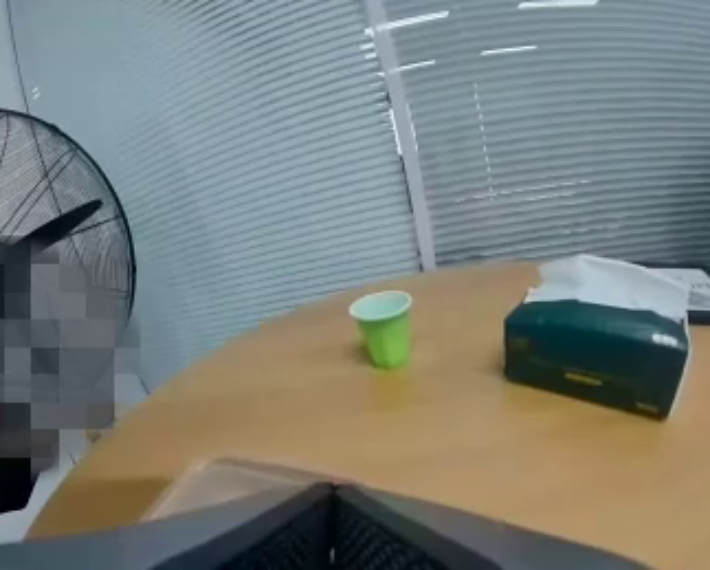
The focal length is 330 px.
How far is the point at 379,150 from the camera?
710 mm

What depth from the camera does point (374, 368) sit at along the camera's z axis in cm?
39.9

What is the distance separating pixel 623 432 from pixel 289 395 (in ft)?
1.145

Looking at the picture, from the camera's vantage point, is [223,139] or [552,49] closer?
[552,49]

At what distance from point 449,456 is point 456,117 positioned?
0.652 meters

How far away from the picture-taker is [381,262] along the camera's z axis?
79.6 centimetres

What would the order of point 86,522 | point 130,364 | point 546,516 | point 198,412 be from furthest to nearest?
point 130,364
point 198,412
point 86,522
point 546,516

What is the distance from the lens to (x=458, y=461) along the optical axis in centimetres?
24.3

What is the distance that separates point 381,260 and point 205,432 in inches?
22.06

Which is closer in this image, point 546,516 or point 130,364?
point 546,516

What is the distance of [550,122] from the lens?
626 millimetres

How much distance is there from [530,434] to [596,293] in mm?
137

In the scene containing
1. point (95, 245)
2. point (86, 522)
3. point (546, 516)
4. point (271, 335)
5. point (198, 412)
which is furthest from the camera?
point (95, 245)

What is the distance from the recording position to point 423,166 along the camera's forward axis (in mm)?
704

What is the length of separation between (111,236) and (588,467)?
0.926 m

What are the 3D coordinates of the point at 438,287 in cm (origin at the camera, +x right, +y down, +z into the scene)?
(15.3, 0.3, 60.4)

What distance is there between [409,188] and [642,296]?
0.534 m

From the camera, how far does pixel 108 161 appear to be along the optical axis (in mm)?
803

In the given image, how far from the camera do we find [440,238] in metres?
0.750

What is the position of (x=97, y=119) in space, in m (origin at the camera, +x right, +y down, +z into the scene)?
(-0.716, -0.493, 0.761)

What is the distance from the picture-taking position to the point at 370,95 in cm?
67.2

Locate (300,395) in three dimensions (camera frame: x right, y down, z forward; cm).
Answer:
(-6.6, 13.2, 38.1)

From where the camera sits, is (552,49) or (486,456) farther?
(552,49)
